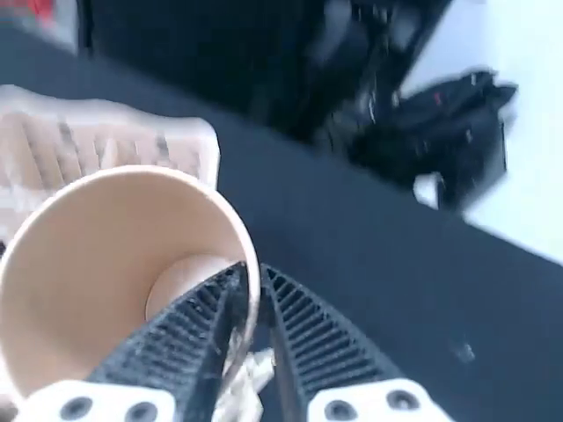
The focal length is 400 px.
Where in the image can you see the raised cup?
(106,247)

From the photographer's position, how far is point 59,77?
486 mm

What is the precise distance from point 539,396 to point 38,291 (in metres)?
0.442

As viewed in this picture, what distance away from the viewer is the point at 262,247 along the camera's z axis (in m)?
0.413

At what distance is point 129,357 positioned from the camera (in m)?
0.087

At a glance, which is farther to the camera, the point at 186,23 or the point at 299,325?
the point at 186,23

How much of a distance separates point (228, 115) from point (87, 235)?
0.370 meters

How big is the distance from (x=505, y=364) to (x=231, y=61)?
2.135 feet

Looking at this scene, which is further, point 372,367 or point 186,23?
point 186,23

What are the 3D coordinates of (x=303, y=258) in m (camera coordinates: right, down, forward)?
(0.028, 0.055, 0.415)

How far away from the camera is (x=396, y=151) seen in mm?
1276

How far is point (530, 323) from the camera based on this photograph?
42.4 centimetres

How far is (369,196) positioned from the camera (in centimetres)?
47.6

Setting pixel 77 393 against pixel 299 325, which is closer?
pixel 77 393

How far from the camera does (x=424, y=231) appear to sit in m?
0.464

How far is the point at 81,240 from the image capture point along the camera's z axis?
15.5 centimetres

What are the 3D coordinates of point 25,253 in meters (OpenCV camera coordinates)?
(-0.085, 0.017, 0.136)

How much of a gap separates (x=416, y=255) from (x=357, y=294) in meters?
0.091
